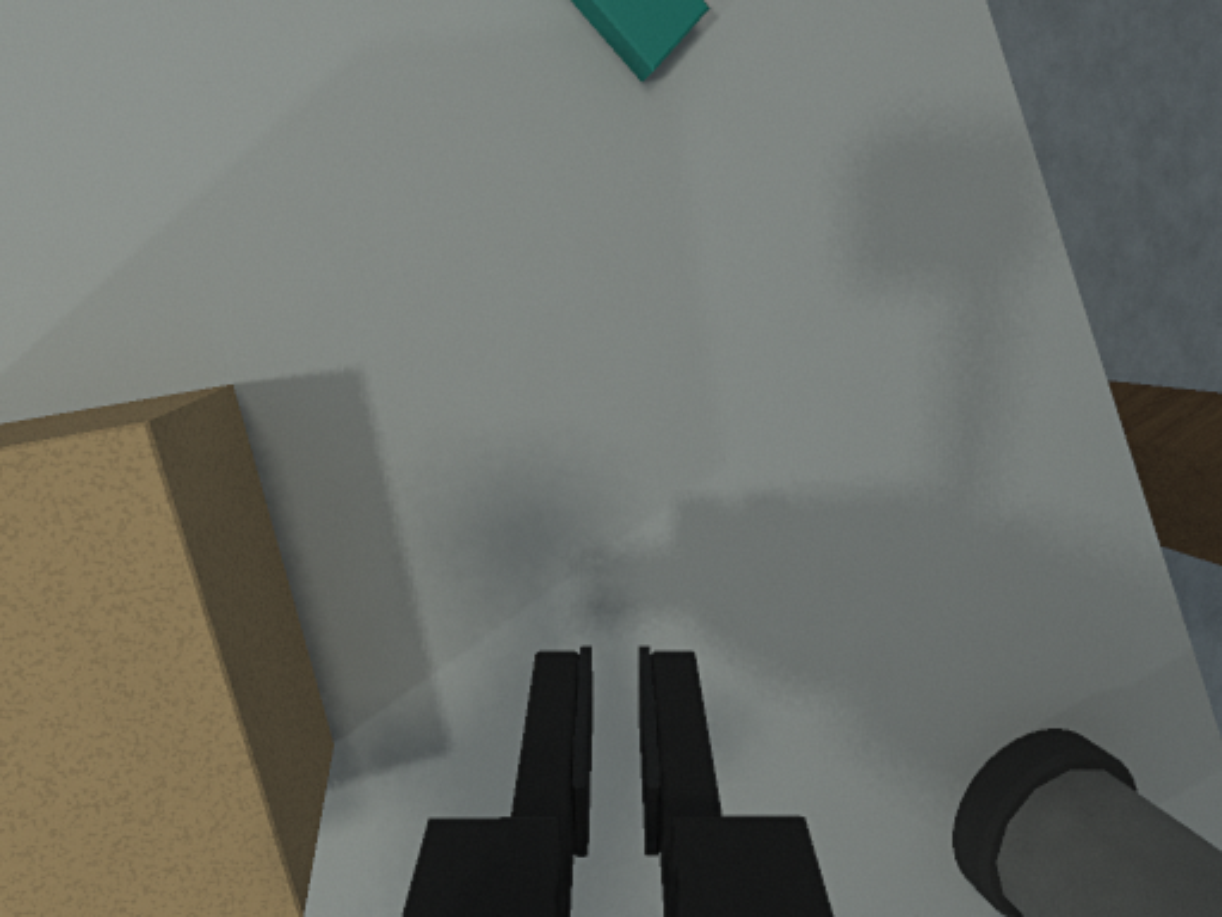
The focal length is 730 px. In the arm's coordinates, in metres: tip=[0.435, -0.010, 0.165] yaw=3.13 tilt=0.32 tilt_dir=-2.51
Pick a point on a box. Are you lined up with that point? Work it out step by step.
Box: pixel (151, 672)
Spot straight below the gripper: (531, 524)
Gap right in the image ≈ -0.098 m
Gap up in the image ≈ -0.003 m
Image right, in the arm's axes = (cos(yaw), sin(yaw)) = (cos(3.13), sin(3.13)) = (-1.000, 0.012)
Image up, in the arm's axes = (-sin(yaw), cos(yaw)) = (-0.012, -1.000)
Move = gap right * image right + gap up * image up = -0.098 * (-1.000, 0.012) + (-0.003) * (-0.012, -1.000) = (0.098, 0.002) m
Target = tip + move = (0.435, -0.010) + (0.098, 0.002) = (0.533, -0.008) m
Distance to move = sqrt(0.098^2 + 0.002^2) = 0.098 m
Lined up (within 0.02 m)? 0.098 >= 0.02, so no
